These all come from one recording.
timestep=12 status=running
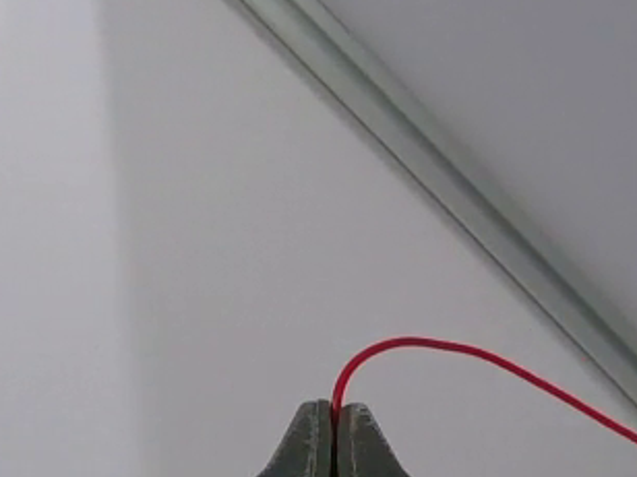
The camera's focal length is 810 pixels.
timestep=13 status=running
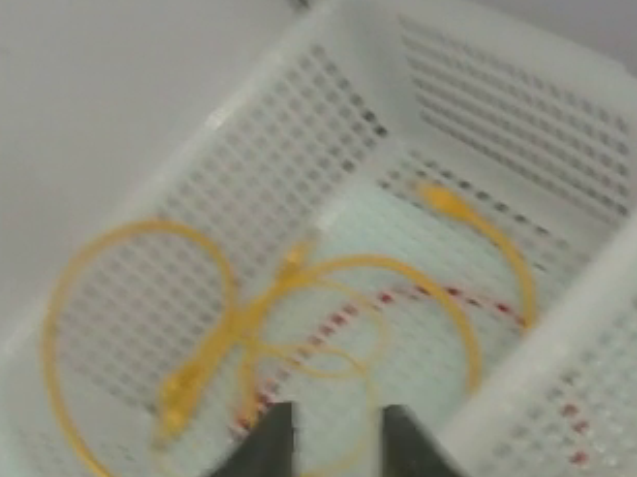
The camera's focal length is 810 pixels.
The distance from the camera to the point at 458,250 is 0.479m.
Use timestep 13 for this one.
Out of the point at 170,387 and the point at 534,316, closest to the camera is the point at 534,316.
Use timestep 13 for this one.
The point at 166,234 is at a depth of 0.491m.
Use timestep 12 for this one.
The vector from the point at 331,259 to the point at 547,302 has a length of 0.135m.
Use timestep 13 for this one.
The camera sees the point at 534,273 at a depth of 0.446m.
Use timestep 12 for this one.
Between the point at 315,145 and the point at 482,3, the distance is 0.149m.
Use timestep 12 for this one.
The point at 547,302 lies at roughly 0.494m from the camera.
